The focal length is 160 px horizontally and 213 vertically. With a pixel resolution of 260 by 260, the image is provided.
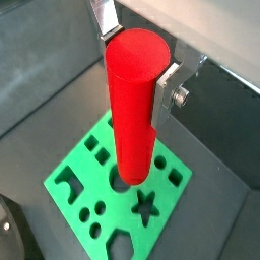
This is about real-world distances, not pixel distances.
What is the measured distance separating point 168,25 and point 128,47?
2.01 inches

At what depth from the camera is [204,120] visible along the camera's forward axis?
1.281 ft

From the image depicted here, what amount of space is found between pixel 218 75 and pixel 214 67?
1.5cm

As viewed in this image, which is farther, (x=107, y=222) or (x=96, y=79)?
(x=96, y=79)

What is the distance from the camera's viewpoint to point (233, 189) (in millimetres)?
379

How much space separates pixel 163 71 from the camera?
11.4cm

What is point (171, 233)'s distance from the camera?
0.34m

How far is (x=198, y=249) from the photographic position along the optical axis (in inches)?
12.90

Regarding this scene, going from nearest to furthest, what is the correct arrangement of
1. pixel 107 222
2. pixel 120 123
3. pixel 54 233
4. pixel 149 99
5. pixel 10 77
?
pixel 149 99 < pixel 120 123 < pixel 107 222 < pixel 54 233 < pixel 10 77

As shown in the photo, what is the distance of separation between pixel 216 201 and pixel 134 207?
0.20 m

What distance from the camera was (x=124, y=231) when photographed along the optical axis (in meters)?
0.31

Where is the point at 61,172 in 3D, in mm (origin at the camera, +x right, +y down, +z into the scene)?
(-145, 70, 350)

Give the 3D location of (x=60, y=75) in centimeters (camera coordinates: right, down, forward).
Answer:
(-21.6, -13.2, 51.0)

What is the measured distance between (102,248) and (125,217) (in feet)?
0.19

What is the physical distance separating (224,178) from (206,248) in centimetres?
13.6

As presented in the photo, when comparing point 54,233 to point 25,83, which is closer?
point 54,233

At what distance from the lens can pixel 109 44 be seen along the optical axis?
12.7 cm

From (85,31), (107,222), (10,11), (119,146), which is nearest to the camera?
(119,146)

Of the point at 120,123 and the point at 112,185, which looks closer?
the point at 120,123

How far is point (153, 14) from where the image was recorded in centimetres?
8.1

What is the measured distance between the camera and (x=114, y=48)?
12.5 centimetres

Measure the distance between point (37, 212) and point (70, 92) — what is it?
278 millimetres

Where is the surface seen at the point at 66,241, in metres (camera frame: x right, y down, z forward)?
(-0.129, 0.179, 0.336)
